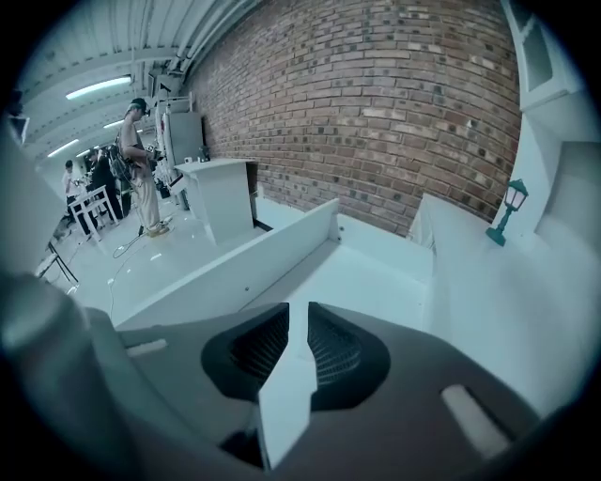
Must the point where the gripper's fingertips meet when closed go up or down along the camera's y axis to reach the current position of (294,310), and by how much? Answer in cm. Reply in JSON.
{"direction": "down", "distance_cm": 7.6}

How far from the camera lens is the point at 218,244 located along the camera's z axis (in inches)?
52.17

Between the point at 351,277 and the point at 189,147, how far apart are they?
8.845 ft

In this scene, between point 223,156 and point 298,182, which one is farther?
point 223,156

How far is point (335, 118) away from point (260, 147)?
0.767m

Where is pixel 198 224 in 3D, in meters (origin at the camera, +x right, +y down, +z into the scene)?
(-1.355, -0.164, 1.638)

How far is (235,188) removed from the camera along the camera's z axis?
4.070 feet

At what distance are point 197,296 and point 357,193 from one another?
0.911 meters

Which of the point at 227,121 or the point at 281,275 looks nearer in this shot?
the point at 281,275

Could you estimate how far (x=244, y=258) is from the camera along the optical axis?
192 millimetres

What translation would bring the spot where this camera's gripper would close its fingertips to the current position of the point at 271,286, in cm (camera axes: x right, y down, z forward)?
(-5.0, 4.6, 16.3)

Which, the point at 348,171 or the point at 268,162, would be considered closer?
the point at 348,171

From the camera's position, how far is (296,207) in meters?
1.217

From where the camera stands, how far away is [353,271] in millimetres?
309

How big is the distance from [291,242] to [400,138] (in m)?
0.781

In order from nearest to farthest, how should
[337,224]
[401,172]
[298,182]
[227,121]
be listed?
[337,224], [401,172], [298,182], [227,121]

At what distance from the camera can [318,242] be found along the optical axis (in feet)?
1.222

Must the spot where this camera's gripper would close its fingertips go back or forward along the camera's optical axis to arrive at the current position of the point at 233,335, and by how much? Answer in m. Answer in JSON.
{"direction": "back", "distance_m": 0.047}

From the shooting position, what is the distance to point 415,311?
212 millimetres

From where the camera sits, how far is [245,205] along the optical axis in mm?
1411

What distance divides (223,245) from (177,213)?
4.733 feet

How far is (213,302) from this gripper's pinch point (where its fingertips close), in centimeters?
13.8

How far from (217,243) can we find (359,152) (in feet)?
4.705

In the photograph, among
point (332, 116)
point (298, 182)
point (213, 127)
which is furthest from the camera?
point (213, 127)

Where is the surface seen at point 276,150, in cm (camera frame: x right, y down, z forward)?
(-20.4, -72.1, 107.8)

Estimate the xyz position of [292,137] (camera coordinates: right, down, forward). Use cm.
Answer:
(-6.2, -73.8, 93.2)

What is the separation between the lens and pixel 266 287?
0.845 ft
